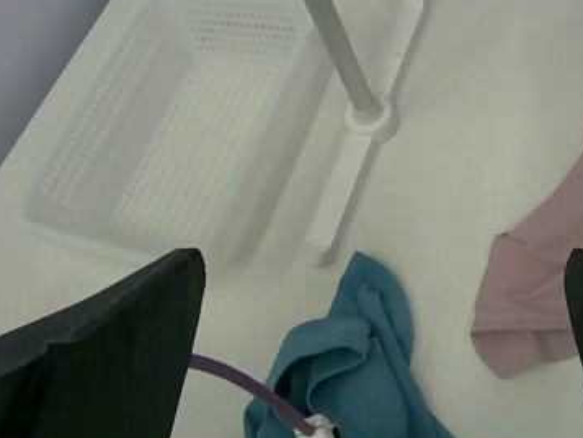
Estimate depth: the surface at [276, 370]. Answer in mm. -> 590 mm
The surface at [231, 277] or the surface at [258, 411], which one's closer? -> the surface at [258, 411]
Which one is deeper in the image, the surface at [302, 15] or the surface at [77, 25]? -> the surface at [77, 25]
